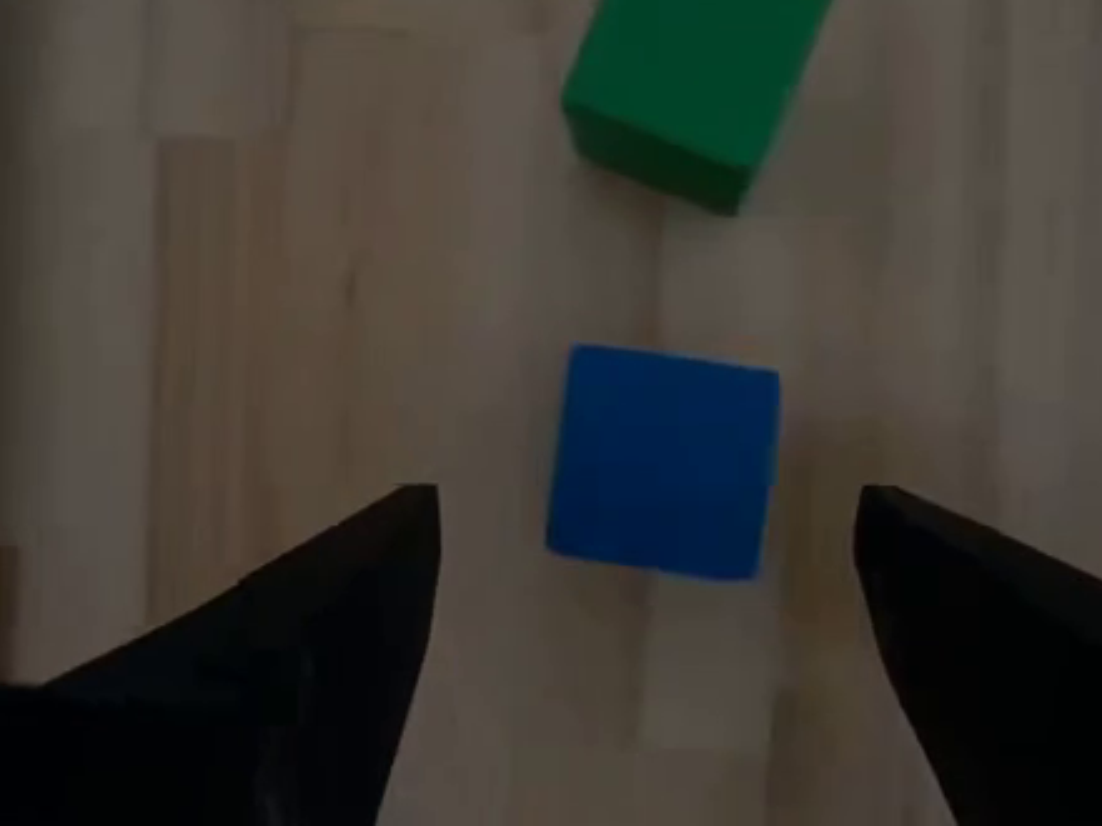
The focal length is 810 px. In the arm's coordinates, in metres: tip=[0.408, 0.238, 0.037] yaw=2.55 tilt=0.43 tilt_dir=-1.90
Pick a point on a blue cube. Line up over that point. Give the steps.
Blue cube: at (664, 459)
Going straight down, the gripper lands at: (659, 524)
Error right in the image ≈ 0.000 m
Error up in the image ≈ 0.009 m
Image right, in the arm's axes = (cos(yaw), sin(yaw)) = (cos(2.55), sin(2.55)) = (-0.830, 0.558)
Image up, in the arm's axes = (-sin(yaw), cos(yaw)) = (-0.558, -0.830)
Move = error right × image right + error up × image up = 0.000 × (-0.830, 0.558) + 0.009 × (-0.558, -0.830) = (-0.005, -0.007) m
Goal = tip + move = (0.408, 0.238) + (-0.005, -0.007) = (0.403, 0.231) m
Length of the move = √((-0.005)² + (-0.007)²) = 0.009 m
Already lined up (within 0.02 m)? 0.009 < 0.02, so yes
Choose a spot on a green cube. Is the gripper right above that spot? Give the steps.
Green cube: at (697, 58)
Going straight down, the gripper lands at: (659, 524)
Error right in the image ≈ 0.006 m
Error up in the image ≈ 0.063 m
Image right, in the arm's axes = (cos(yaw), sin(yaw)) = (cos(2.55), sin(2.55)) = (-0.830, 0.558)
Image up, in the arm's axes = (-sin(yaw), cos(yaw)) = (-0.558, -0.830)
Move = error right × image right + error up × image up = 0.006 × (-0.830, 0.558) + 0.063 × (-0.558, -0.830) = (-0.040, -0.049) m
Goal = tip + move = (0.408, 0.238) + (-0.040, -0.049) = (0.368, 0.189) m
Length of the move = √((-0.040)² + (-0.049)²) = 0.063 m
Lined up (within 0.02 m)? 0.063 ≥ 0.02, so no
